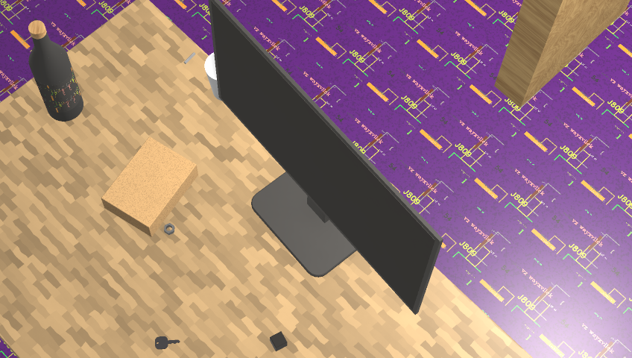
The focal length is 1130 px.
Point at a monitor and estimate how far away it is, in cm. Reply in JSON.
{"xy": [319, 174], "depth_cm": 205.1}
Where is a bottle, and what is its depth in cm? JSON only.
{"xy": [54, 75], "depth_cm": 217.7}
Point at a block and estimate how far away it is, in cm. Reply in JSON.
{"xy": [278, 341], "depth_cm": 213.2}
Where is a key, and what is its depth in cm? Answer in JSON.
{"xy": [163, 342], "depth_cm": 214.7}
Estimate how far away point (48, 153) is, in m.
2.311
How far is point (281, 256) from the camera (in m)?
2.230
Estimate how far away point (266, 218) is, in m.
2.252
